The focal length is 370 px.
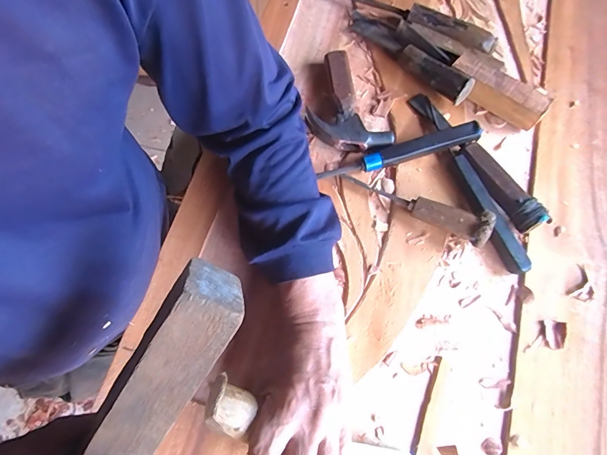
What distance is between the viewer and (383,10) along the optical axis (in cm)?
54.8

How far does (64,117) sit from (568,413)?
19.64 inches

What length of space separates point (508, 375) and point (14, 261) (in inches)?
17.78

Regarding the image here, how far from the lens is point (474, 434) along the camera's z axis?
14.38 inches

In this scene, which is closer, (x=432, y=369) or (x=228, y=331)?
(x=228, y=331)

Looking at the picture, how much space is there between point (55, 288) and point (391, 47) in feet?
1.644

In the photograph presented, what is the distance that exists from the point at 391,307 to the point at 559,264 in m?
0.204

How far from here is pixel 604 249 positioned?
1.443 ft

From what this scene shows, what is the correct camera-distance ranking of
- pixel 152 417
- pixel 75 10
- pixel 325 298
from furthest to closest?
pixel 325 298 → pixel 152 417 → pixel 75 10

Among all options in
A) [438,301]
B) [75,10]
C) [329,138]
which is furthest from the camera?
[329,138]

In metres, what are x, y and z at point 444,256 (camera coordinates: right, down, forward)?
(0.163, 0.034, 0.433)

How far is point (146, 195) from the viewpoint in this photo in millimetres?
386

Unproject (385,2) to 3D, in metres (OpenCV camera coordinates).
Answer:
(0.118, -0.325, 0.559)

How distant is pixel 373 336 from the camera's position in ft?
1.292

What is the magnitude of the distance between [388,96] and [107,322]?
1.408 feet

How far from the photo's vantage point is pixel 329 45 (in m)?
0.541

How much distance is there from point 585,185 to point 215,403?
49.4 centimetres

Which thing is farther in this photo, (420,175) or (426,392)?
(420,175)

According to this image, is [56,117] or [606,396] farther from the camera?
[606,396]

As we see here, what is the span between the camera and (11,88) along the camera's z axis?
17.9cm

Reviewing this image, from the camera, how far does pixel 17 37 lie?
0.172 meters

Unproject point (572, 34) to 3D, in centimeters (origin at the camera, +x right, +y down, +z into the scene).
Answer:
(37.8, -27.0, 54.8)

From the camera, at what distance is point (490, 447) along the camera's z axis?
14.15 inches
